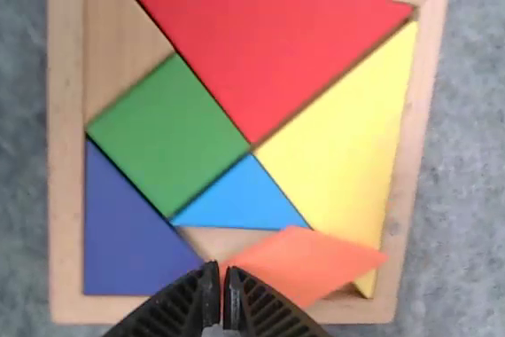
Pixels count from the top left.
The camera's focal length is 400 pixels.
1. Cropping away the upper part of the picture bit by bit, which of the small blue triangle @ <239, 199> or the green square is the last to remain? Return JSON.
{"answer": "the small blue triangle"}
2. With zero at the image's left edge, would a horizontal ruler reading at the yellow triangle @ <359, 151> exceed one at the red triangle @ <270, 53>? Return JSON.
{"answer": "yes"}
3. If the photo were rotated 360 degrees, which side would the square wooden tray @ <65, 177> end up on, right or left? Return JSON.
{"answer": "left"}
4. If a scanner read this picture from top to bottom, which of the red triangle @ <270, 53> or the green square would get scanned last? Return JSON.
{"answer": "the green square"}
5. Suppose the camera were aimed squarely at the green square. Which way, left or right, should it pan to center the red triangle @ <270, 53>? Return JSON.
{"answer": "right"}
